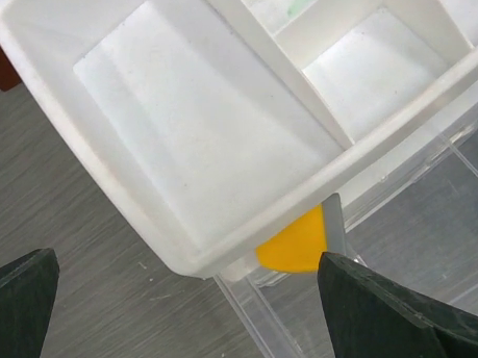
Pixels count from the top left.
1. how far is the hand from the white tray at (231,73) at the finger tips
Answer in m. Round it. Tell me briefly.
0.14 m, roughly.
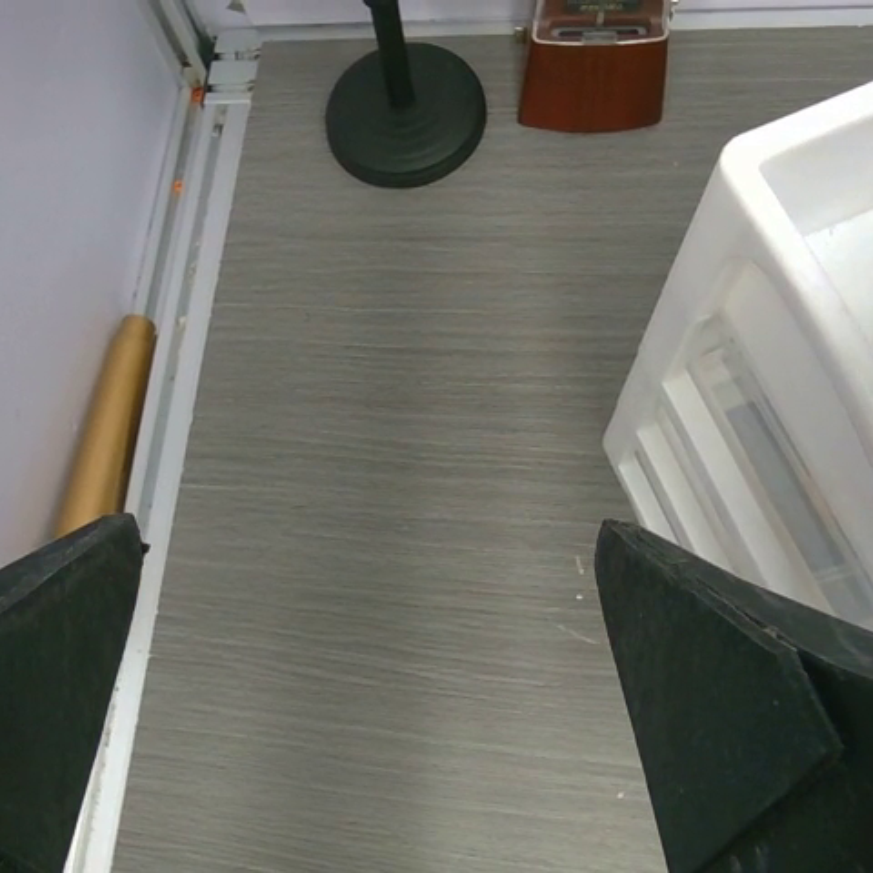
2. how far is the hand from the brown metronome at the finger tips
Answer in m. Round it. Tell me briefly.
0.43 m, roughly.
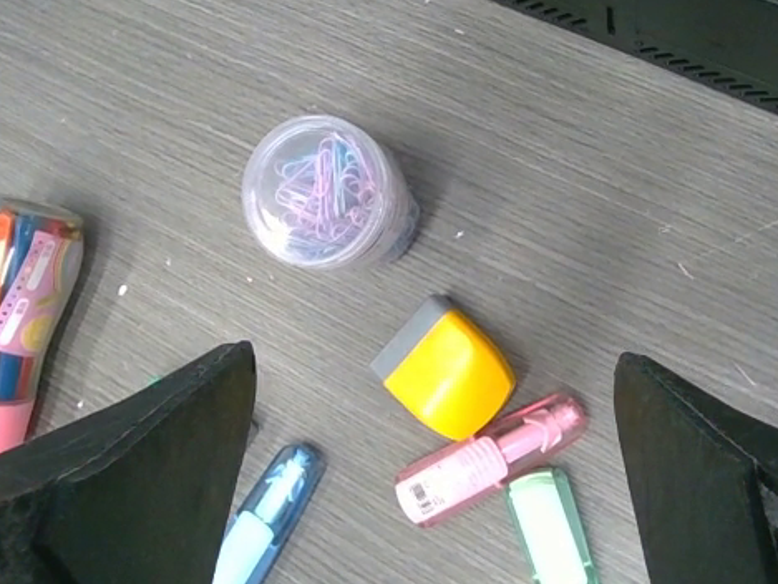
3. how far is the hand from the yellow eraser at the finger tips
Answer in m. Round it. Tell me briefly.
0.14 m, roughly.
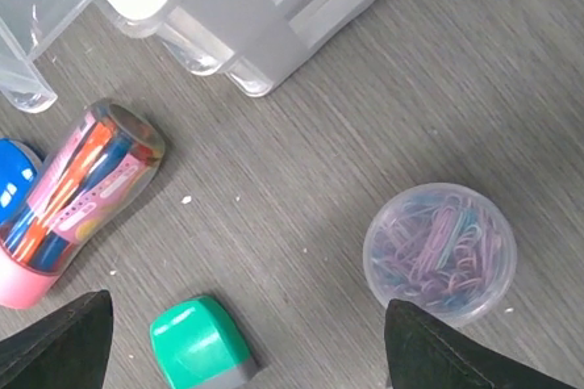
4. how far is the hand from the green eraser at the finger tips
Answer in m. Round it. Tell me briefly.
0.15 m, roughly.
